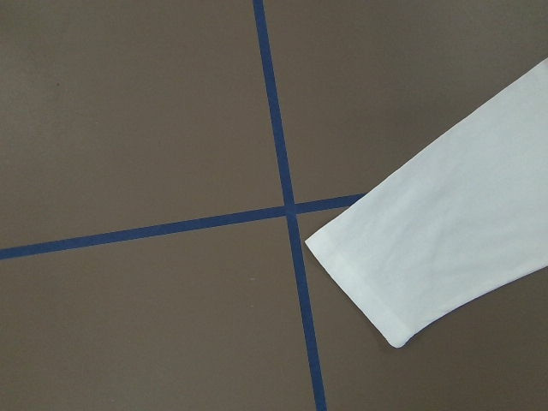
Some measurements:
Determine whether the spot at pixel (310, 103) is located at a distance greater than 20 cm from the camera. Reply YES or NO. YES.
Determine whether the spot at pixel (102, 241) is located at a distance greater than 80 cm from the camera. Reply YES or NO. NO.
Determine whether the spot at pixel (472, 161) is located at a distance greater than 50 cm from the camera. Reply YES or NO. NO.
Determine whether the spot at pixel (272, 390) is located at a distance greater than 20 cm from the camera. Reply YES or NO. YES.
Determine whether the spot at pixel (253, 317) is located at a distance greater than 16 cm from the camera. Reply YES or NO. YES.
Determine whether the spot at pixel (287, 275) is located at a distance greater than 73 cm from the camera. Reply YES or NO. NO.
